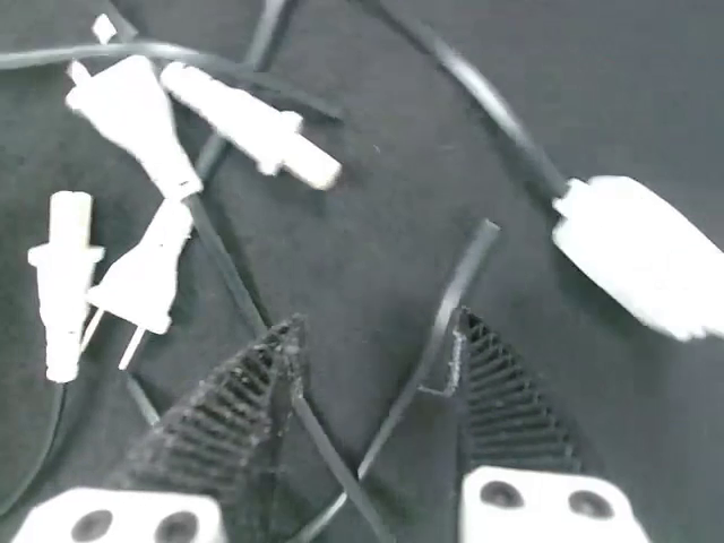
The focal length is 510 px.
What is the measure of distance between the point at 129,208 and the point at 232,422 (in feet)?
0.296

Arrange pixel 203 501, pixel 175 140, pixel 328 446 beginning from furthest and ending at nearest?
pixel 328 446
pixel 175 140
pixel 203 501

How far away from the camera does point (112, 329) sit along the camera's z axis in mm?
160

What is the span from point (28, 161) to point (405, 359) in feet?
0.428

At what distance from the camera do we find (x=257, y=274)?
163 mm

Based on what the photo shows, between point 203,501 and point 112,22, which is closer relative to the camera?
point 203,501

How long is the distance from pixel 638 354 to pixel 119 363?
6.95 inches

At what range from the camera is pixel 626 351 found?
18.4cm

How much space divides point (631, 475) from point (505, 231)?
0.344 feet

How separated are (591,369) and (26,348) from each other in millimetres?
186

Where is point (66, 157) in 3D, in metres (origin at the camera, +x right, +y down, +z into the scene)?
(-0.085, -0.031, 0.152)

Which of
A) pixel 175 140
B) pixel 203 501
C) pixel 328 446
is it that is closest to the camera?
pixel 203 501

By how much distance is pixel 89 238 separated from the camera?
6.11 inches

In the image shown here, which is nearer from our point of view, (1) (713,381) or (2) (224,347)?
(2) (224,347)

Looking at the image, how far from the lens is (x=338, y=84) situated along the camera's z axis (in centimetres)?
16.0

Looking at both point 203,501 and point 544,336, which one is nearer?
point 203,501

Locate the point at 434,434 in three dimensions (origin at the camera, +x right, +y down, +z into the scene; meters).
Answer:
(0.027, 0.059, 0.178)

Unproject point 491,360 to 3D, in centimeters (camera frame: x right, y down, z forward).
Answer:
(2.9, 2.0, 10.8)

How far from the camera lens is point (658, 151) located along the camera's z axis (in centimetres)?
17.6

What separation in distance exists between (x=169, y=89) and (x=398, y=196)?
0.075m

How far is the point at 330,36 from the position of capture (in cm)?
15.8

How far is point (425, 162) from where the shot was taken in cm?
16.6

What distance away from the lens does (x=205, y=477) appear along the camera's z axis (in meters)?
0.082
